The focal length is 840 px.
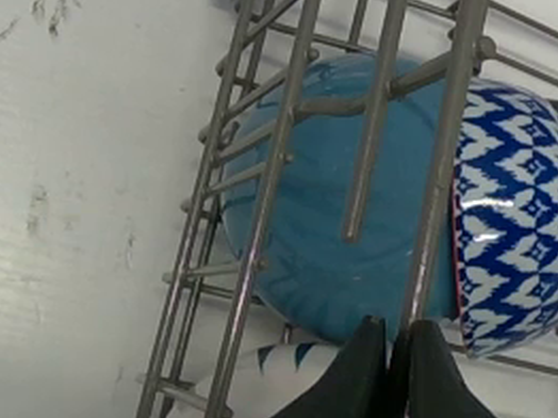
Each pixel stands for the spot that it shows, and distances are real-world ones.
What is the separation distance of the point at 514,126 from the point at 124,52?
181mm

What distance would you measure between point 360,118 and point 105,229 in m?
0.135

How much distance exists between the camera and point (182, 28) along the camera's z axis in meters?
0.396

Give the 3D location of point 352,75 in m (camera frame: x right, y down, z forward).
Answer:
(0.028, -0.049, 0.310)

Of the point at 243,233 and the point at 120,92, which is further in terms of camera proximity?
the point at 120,92

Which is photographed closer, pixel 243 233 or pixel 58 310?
pixel 243 233

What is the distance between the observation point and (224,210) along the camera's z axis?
1.093ft

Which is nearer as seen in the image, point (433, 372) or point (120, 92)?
point (433, 372)

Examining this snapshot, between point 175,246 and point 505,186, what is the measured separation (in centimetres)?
15.9

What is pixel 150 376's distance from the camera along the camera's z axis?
0.362 m

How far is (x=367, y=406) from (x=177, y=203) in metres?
0.291

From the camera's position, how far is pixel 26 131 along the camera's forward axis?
0.370m

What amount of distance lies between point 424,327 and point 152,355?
0.249 m

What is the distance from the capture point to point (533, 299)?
292mm

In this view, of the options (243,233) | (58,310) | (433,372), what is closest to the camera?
(433,372)

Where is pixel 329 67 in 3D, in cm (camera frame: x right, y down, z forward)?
(2.0, -5.4, 32.4)

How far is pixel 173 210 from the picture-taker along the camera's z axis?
384 millimetres

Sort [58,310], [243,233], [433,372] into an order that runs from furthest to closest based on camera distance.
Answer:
[58,310]
[243,233]
[433,372]

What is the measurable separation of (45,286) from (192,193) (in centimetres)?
7.3

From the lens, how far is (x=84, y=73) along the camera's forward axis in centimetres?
38.1

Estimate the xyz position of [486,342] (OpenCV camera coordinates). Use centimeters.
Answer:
(7.7, 5.0, 30.1)

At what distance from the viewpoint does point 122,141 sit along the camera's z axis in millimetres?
381

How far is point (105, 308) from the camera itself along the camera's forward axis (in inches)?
14.55
